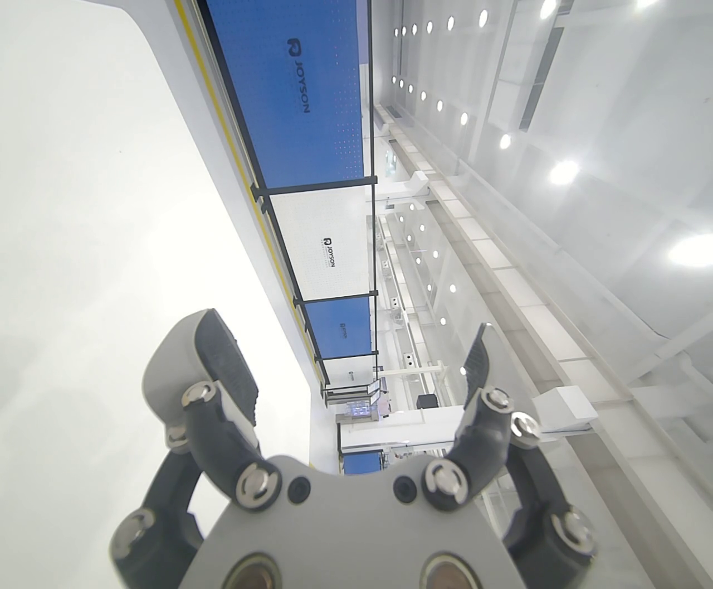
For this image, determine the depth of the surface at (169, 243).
29.6 cm.
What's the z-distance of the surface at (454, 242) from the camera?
566.7 cm.
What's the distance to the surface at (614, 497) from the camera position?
316.0 cm.
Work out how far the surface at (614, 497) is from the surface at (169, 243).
529.0 cm.
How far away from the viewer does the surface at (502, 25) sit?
449.1 cm.
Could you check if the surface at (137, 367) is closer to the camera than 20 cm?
No.
